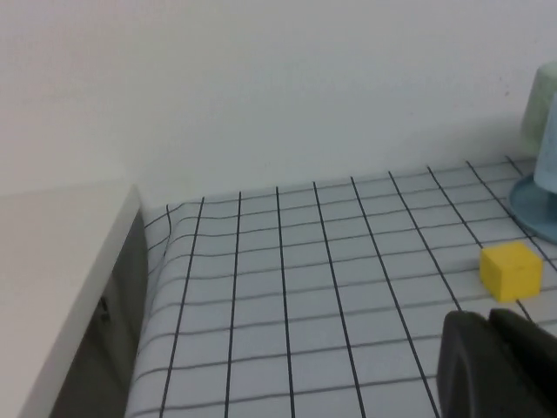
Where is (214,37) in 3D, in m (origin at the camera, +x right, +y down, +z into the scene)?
(-0.081, -0.216, 0.650)

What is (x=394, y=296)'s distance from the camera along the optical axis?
519 mm

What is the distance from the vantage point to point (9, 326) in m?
0.501

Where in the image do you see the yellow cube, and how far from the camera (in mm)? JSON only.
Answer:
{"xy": [511, 271], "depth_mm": 478}

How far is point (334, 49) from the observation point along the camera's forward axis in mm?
668

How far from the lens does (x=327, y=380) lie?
1.421ft

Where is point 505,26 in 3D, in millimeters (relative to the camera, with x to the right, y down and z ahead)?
(279, -234, 666)

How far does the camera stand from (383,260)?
1.884ft

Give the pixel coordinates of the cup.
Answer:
(548, 156)

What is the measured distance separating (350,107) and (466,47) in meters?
0.162

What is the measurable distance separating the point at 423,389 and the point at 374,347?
0.197ft

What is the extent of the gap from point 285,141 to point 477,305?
1.140ft

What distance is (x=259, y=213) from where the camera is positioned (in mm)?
709

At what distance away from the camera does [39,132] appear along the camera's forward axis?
27.59 inches

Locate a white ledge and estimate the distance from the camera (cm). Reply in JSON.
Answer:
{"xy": [52, 262], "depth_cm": 59.7}

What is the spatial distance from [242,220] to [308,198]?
0.099 meters

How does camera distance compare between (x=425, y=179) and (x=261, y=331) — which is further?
(x=425, y=179)

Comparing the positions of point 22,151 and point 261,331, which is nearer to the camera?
point 261,331

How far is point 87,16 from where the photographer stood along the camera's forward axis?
0.627 m
